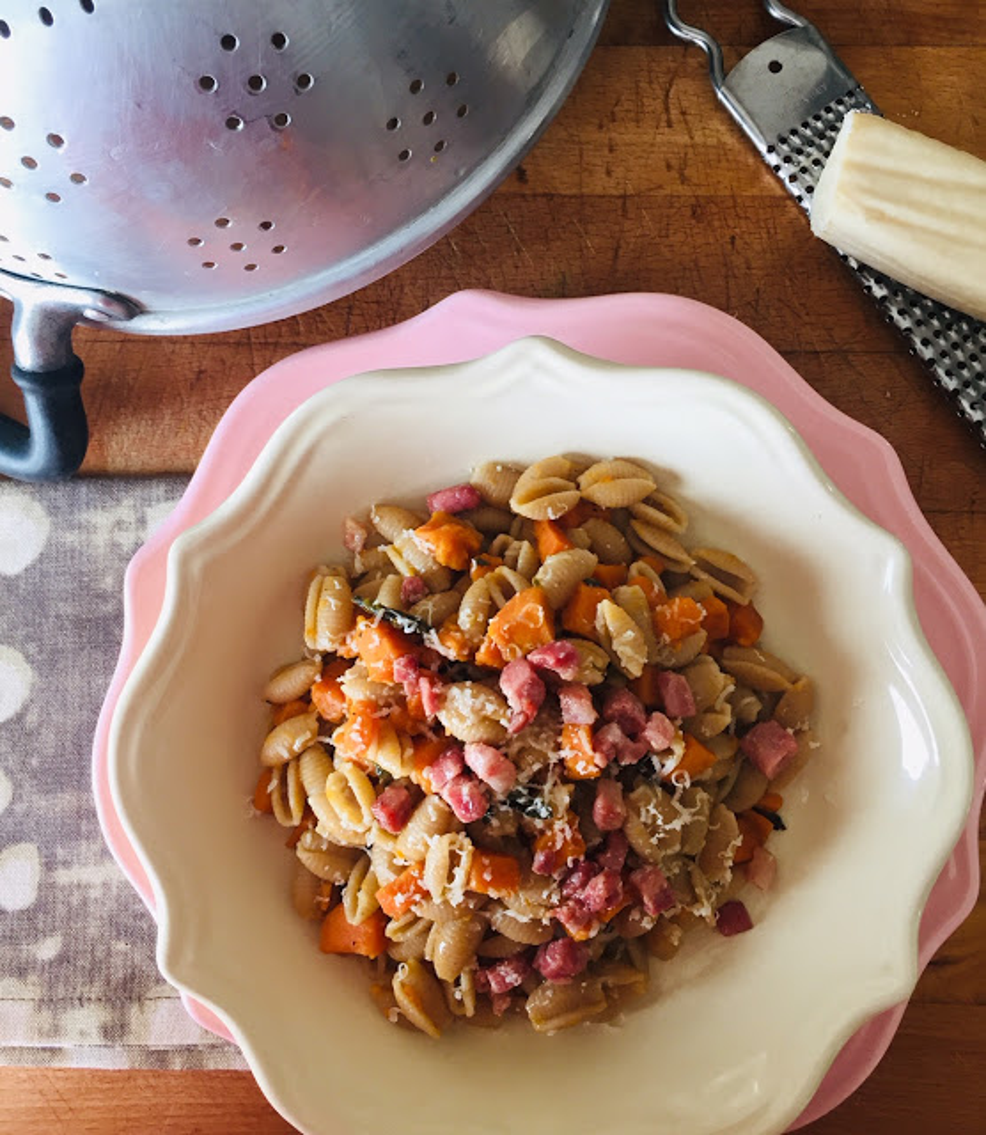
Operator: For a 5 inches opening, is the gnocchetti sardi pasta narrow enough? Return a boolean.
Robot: false
